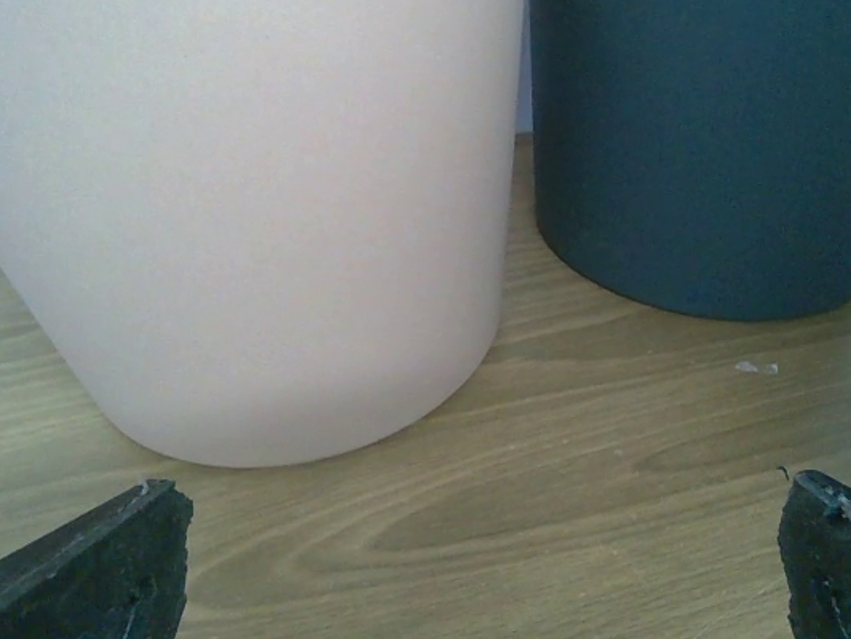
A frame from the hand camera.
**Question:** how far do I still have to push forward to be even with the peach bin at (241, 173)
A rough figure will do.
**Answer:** 0.07 m

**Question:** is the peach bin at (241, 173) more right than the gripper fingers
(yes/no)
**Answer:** No

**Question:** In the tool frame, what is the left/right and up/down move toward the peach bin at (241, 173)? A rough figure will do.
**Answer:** Left: 0.06 m and up: 0.03 m

